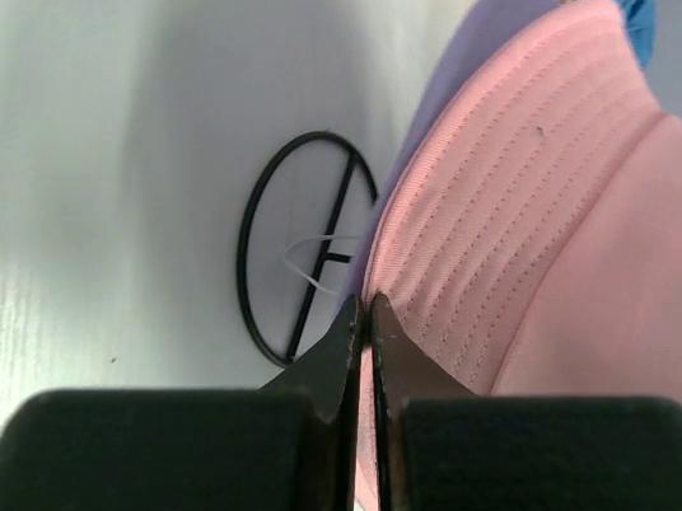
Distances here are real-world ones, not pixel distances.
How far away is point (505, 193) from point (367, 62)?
207 millimetres

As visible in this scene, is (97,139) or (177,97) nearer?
(97,139)

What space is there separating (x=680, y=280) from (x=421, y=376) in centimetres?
11.7

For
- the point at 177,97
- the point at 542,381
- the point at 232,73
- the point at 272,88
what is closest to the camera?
the point at 542,381

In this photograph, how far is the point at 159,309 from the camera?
21.1 centimetres

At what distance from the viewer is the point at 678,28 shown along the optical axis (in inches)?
29.66

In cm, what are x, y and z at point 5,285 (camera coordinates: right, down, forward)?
(-10.4, 0.9, 16.0)

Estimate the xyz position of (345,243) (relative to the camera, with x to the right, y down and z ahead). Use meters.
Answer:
(0.003, -0.008, 0.329)

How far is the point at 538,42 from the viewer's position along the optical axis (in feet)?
0.481

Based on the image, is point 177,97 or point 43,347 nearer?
point 43,347

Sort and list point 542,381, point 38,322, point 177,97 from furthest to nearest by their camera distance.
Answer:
point 177,97 > point 38,322 > point 542,381

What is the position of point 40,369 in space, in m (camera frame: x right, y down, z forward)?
(-0.101, 0.038, 0.172)

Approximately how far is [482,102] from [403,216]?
42 mm

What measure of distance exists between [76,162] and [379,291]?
0.376 ft

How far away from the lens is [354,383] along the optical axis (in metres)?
0.088

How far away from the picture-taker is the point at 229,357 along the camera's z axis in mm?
249

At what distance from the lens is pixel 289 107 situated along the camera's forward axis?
267 millimetres

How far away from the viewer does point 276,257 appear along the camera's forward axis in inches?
10.70

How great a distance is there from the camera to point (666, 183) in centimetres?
16.8

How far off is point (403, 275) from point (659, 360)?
8.1 centimetres

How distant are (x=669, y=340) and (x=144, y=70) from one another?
20.5 cm

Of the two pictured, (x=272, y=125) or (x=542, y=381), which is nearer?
(x=542, y=381)

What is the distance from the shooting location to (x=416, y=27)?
384mm
